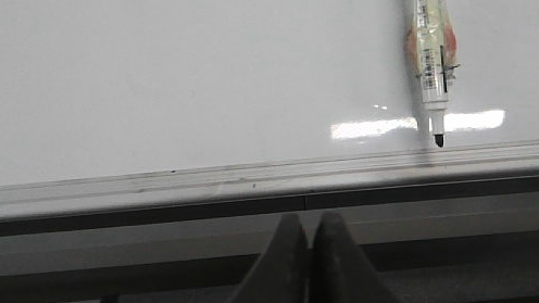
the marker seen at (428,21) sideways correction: Right by 2.8 inches
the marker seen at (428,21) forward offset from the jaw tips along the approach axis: 8.1 inches
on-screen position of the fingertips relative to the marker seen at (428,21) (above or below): Below
